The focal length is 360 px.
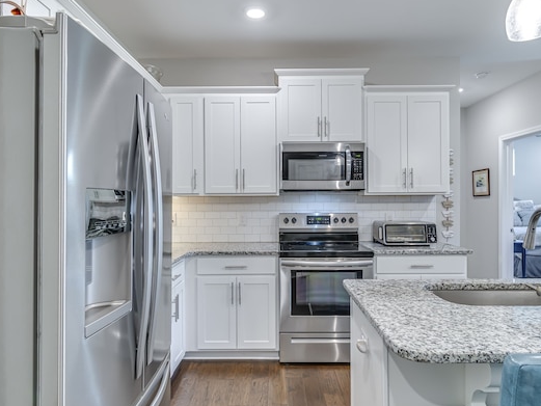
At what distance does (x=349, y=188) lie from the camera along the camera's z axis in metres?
3.11

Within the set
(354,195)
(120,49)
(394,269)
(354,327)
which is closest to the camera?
(354,327)

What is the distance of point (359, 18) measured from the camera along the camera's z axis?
273 cm

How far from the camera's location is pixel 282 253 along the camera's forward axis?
9.44 feet

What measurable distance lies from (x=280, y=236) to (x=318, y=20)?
5.99ft

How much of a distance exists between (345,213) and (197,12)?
2075 mm

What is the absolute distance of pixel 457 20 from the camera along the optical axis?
9.04 feet

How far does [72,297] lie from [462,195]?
583 centimetres

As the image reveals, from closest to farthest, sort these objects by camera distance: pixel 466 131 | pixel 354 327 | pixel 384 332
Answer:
pixel 384 332, pixel 354 327, pixel 466 131

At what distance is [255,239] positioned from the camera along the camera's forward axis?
137 inches

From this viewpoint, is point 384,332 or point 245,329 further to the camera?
point 245,329

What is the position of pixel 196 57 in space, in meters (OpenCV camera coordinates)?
(-0.72, -1.42, 3.50)

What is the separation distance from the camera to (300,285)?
2855 mm

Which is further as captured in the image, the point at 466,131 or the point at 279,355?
the point at 466,131

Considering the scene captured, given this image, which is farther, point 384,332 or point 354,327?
point 354,327

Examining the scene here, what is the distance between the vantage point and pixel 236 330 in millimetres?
2905

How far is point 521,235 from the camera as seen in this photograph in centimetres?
564

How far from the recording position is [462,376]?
3.29 ft

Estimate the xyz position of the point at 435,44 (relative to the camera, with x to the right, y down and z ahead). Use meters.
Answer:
(1.49, -1.43, 3.18)

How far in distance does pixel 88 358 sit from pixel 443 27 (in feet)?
10.7

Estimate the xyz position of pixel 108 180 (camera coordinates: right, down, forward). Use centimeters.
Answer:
(-48, -7, 108)

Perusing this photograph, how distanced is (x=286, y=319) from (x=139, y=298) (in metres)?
1.80

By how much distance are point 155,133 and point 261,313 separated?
6.41 feet
